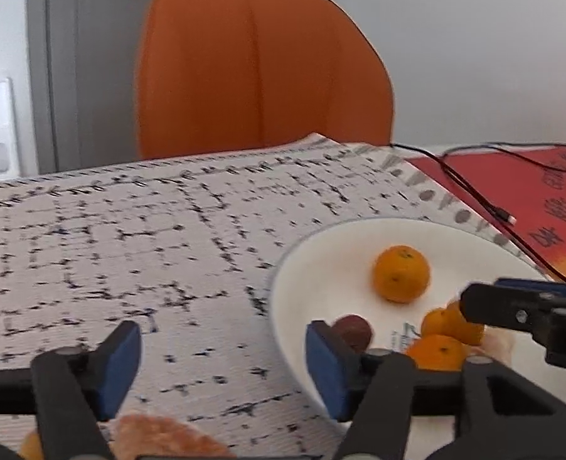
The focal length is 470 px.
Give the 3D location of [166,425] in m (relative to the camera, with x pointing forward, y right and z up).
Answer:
(0.189, -0.049, -0.087)

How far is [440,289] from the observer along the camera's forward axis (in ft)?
1.020

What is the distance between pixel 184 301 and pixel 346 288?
10.2 centimetres

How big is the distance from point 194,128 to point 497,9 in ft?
2.310

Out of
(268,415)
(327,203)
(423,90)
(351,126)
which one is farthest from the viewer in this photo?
(423,90)

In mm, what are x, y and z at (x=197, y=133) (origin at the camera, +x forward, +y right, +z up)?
(655, -122, 139)

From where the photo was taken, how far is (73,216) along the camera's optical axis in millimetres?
343

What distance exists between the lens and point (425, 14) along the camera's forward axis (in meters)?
1.027

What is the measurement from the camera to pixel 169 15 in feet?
2.000

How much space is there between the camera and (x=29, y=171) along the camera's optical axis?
1479mm

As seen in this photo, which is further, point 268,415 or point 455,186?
point 455,186

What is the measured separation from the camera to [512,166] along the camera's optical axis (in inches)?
23.39

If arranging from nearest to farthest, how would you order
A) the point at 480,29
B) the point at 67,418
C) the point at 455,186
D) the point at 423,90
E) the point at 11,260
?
the point at 67,418
the point at 11,260
the point at 455,186
the point at 480,29
the point at 423,90

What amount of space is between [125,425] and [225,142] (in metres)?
0.565

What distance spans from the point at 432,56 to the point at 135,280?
0.998m

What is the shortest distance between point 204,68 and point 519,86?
645 millimetres

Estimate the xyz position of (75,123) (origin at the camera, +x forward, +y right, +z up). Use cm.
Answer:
(148.6, -71.8, 37.2)

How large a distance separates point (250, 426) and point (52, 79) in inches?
59.12

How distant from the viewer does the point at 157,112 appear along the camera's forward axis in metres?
0.589

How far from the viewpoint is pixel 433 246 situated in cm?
32.4

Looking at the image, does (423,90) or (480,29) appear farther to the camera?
(423,90)

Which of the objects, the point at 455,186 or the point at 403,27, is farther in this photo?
the point at 403,27

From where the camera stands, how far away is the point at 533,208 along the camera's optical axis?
1.618 feet
